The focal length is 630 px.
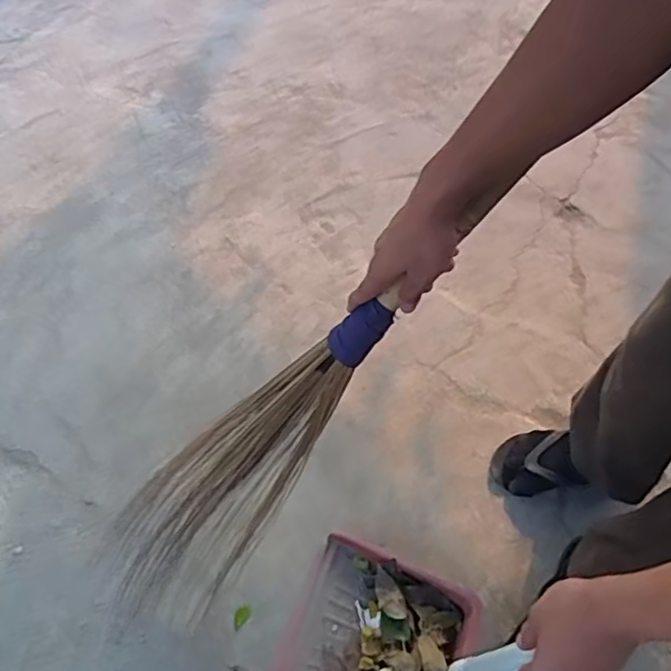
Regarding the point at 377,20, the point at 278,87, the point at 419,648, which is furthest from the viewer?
the point at 377,20

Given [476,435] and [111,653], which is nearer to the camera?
[111,653]

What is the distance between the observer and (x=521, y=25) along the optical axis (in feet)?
5.95

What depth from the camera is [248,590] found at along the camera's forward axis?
100.5cm

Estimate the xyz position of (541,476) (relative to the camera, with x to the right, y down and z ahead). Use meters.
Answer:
(0.353, 0.241, 1.075)

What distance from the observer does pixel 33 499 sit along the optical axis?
108.8 centimetres

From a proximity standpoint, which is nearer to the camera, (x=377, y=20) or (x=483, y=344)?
(x=483, y=344)

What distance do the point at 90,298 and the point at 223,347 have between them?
0.983 feet

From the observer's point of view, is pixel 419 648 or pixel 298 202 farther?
pixel 298 202

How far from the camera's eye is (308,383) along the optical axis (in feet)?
2.33

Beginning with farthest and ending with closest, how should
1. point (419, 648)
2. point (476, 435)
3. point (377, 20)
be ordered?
point (377, 20) > point (476, 435) > point (419, 648)

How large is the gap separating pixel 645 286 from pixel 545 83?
1.02m

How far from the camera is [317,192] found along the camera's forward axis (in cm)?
147.2

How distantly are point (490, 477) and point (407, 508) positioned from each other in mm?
156

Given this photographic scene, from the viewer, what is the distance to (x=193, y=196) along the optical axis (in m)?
1.43

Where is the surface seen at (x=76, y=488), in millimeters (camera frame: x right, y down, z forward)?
(-450, 266, 1091)

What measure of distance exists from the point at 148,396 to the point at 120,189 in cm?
54.4

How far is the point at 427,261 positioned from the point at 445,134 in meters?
1.12

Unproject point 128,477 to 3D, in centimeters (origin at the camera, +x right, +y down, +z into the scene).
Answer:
(-36.3, 25.0, 110.2)

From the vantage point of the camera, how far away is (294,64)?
65.98 inches

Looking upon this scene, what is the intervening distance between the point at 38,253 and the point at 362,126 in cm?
82.4

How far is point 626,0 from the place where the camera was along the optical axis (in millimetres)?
391

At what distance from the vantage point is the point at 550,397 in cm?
119.7
